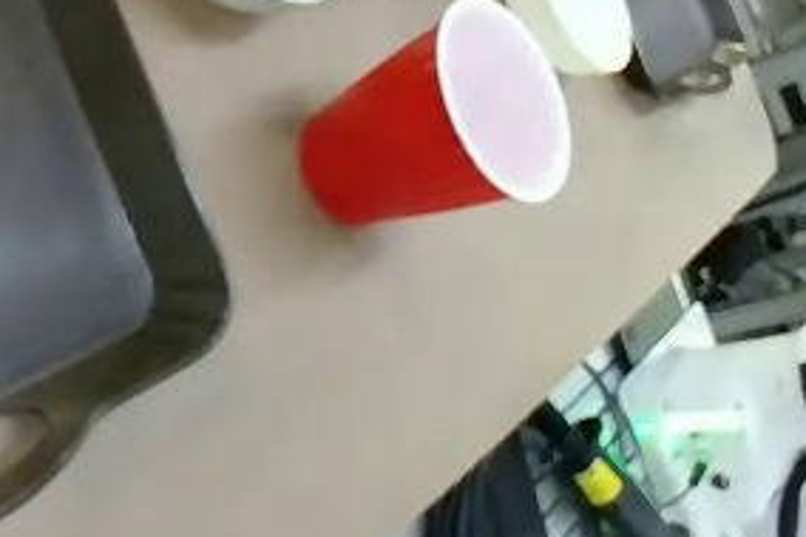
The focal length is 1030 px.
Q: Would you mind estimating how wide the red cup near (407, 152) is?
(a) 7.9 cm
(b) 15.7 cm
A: (a)
